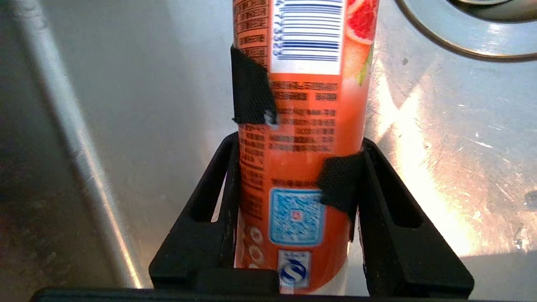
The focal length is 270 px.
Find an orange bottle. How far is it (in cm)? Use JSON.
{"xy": [306, 37], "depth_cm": 8.0}
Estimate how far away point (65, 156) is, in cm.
15.8
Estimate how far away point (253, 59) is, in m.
0.09
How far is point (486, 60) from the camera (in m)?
0.13
